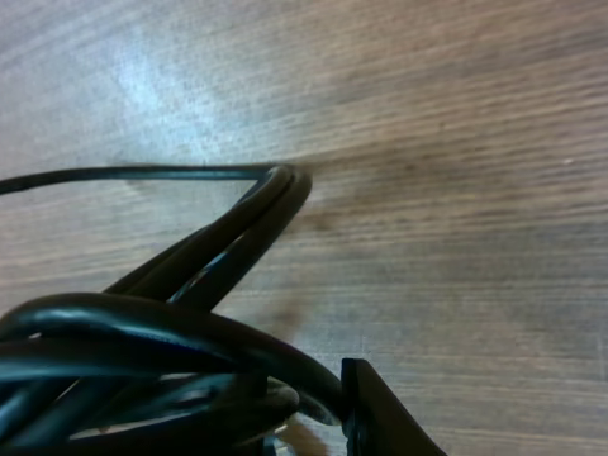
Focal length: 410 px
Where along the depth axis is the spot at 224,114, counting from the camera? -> Approx. 0.16 m
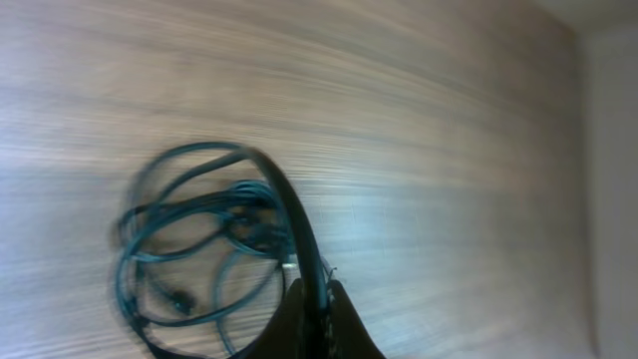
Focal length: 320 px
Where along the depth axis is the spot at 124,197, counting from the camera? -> Approx. 0.25 m
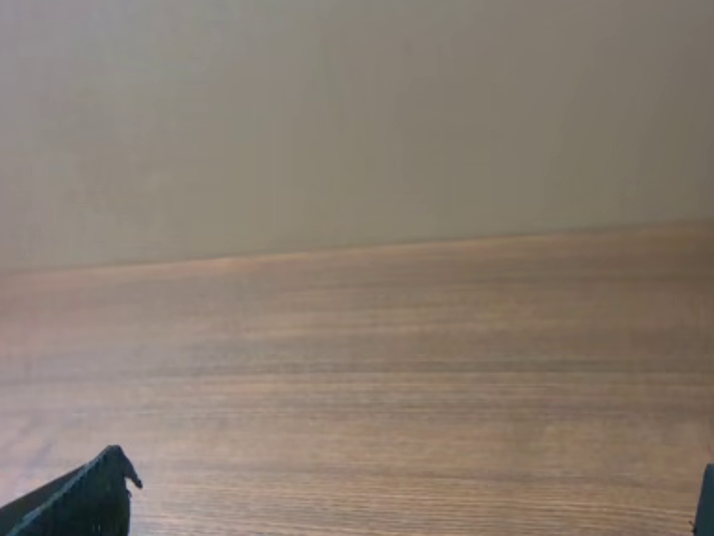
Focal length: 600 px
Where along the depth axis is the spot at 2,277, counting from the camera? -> Approx. 0.83 m
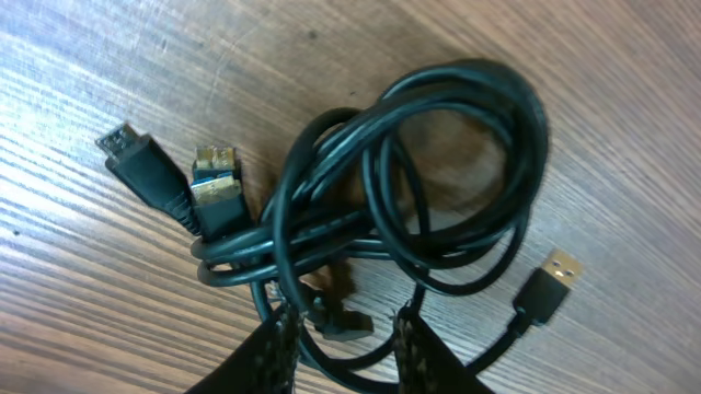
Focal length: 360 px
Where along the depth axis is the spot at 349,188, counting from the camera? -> Approx. 0.16 m
